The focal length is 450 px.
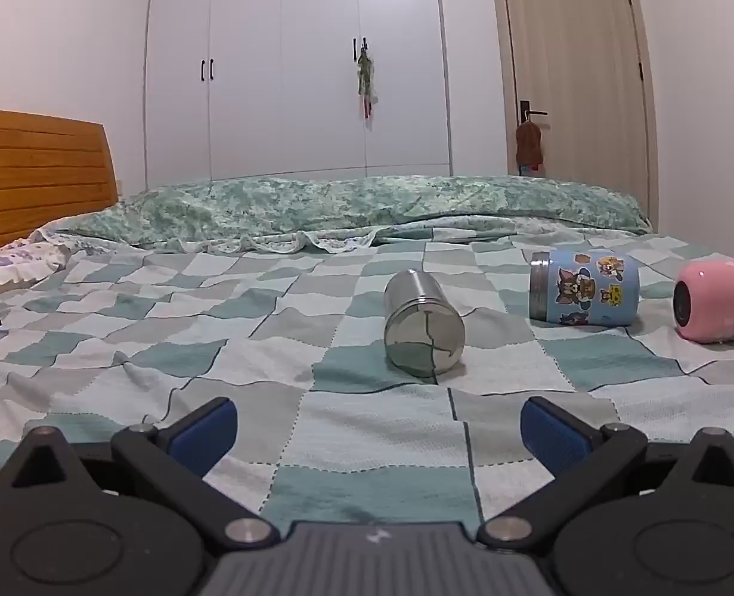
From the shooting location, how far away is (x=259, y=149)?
2.25 metres

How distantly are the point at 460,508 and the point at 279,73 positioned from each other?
2.40m

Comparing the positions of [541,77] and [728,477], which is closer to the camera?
[728,477]

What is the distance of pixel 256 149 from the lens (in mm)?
2245

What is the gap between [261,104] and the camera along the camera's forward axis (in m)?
2.18

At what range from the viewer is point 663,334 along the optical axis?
36.9 cm

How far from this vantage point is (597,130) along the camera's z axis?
207.6cm

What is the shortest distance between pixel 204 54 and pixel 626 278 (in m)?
2.50

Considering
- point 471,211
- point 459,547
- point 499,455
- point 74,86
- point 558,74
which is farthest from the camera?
point 558,74

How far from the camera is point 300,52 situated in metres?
2.10

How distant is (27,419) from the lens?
0.25m

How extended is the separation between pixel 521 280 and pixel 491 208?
467 millimetres

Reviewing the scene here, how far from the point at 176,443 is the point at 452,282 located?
0.57 m

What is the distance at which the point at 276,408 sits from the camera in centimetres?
28.8

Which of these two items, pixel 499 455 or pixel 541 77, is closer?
pixel 499 455

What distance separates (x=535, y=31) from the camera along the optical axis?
1.98 m

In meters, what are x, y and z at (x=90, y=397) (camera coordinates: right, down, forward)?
(-0.220, 0.080, 0.300)

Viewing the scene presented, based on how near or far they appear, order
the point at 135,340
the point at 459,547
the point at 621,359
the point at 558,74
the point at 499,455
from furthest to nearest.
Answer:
the point at 558,74 > the point at 135,340 > the point at 621,359 > the point at 499,455 > the point at 459,547

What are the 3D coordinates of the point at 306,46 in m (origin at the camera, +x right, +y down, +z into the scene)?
(-0.329, -1.332, 2.091)

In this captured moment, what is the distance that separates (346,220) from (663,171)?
205.1cm

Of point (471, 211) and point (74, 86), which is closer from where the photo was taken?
point (471, 211)

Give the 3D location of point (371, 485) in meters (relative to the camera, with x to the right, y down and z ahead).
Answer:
(0.002, 0.093, 0.207)

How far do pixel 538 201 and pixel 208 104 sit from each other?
192.7 centimetres
